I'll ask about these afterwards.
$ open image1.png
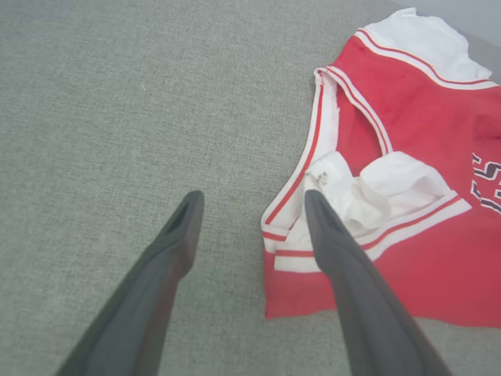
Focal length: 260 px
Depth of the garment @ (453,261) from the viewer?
7.2 inches
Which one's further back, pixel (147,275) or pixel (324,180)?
pixel (324,180)
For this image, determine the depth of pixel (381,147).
8.1 inches
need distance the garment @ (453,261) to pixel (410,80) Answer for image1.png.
6.6 inches
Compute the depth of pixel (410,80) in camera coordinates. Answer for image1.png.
9.2 inches
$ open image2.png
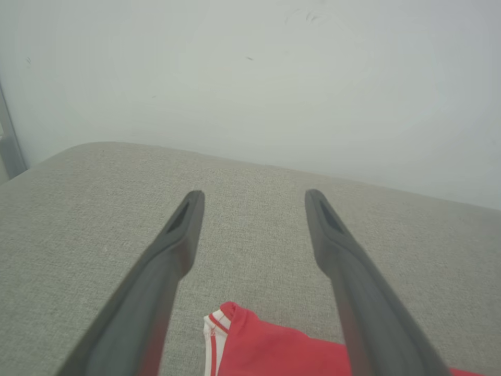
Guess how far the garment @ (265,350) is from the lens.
7.3 inches
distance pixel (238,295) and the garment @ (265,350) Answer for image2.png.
2.5 inches
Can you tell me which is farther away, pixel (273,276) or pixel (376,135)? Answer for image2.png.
pixel (376,135)
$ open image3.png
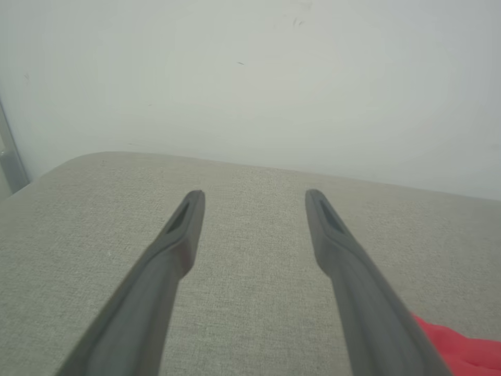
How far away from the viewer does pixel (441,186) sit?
25.7 inches
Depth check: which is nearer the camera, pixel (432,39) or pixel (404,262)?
pixel (404,262)
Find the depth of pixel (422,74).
20.6 inches
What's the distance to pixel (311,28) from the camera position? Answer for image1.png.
10.2 inches
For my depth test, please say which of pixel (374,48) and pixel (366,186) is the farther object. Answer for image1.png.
pixel (374,48)
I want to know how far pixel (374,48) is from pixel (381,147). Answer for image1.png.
4.7 inches
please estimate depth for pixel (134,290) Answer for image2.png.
2.6 inches
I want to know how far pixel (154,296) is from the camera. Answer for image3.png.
2.6 inches
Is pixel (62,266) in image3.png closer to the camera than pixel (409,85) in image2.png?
yes
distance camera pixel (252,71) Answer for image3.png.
22.2 inches
